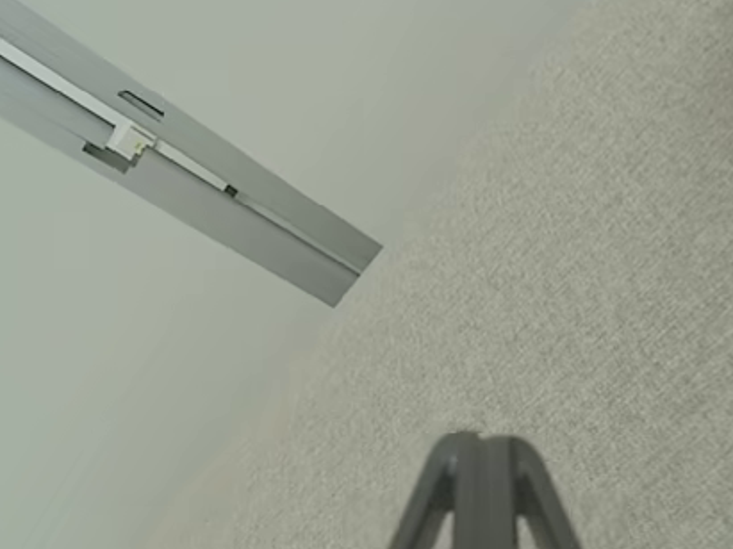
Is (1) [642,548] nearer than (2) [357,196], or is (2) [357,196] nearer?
(1) [642,548]

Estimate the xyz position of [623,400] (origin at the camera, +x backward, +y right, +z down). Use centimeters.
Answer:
(-22.0, 6.6, 3.2)

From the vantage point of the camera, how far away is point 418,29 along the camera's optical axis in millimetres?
708

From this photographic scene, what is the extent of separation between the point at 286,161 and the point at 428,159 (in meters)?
0.118

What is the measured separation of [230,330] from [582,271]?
1.913 ft

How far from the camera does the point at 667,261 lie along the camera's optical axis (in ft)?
0.770

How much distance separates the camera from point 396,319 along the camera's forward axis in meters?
0.366

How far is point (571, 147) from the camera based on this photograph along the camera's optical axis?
316 millimetres

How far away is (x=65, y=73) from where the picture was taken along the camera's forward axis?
2.323ft

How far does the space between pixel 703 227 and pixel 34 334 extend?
0.681 m

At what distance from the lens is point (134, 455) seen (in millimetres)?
862

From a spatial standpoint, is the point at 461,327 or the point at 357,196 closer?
the point at 461,327

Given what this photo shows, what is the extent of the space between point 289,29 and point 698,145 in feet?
1.640

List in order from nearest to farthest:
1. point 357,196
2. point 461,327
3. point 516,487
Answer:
point 516,487
point 461,327
point 357,196

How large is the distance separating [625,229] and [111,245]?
0.585 m

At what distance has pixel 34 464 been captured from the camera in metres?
0.854

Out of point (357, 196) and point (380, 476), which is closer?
point (380, 476)

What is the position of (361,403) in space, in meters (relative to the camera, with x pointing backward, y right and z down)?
(-0.347, -0.002, 0.051)

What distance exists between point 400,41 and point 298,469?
43.7cm

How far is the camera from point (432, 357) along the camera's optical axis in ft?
1.043

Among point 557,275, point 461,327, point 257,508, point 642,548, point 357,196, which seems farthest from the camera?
point 357,196

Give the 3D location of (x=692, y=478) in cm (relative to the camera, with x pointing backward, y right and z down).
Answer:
(-18.8, 7.3, 4.5)

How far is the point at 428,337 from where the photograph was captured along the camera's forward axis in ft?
1.071
